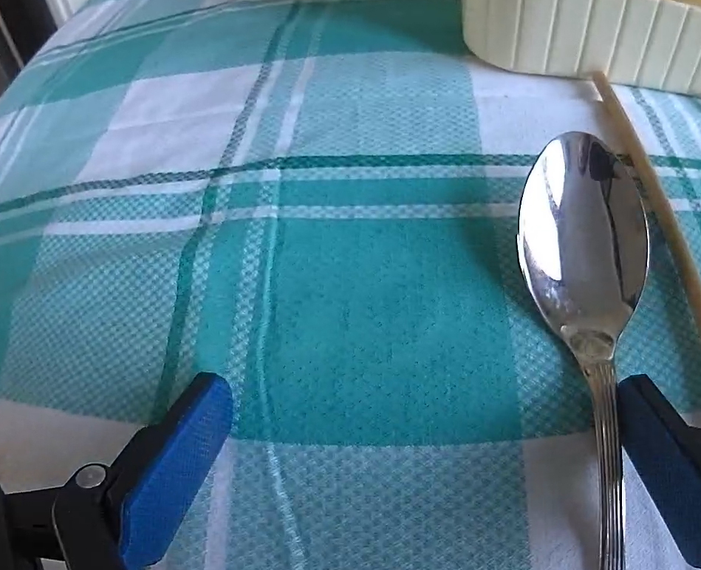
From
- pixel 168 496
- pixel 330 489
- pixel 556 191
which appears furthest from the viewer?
pixel 556 191

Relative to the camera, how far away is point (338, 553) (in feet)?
0.311

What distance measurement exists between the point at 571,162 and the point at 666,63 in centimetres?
9.6

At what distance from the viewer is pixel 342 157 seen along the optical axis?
160 millimetres

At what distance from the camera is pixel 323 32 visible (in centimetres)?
21.5

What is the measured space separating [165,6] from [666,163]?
1.122 feet

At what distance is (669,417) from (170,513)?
0.106m

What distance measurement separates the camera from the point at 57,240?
160 mm

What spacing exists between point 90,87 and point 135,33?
0.065 m

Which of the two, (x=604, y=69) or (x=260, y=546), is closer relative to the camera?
(x=260, y=546)

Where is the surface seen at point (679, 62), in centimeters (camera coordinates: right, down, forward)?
(14.5, -9.9, 14.7)

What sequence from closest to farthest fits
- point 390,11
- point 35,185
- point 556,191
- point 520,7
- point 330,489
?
point 330,489, point 556,191, point 520,7, point 35,185, point 390,11

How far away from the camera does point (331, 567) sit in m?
0.093

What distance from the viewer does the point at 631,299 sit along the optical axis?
11.2cm

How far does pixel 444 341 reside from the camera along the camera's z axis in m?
0.119

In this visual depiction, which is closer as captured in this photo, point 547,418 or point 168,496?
point 168,496

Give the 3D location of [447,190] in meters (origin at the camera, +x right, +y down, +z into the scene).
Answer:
(0.032, -0.031, 0.146)

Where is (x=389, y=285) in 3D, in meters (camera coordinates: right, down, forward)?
(0.011, 0.000, 0.131)

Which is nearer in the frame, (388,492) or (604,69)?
(388,492)

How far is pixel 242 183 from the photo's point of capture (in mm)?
160

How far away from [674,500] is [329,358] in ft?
0.298

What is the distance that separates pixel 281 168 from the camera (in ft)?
0.530

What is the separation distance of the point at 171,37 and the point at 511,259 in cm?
24.7
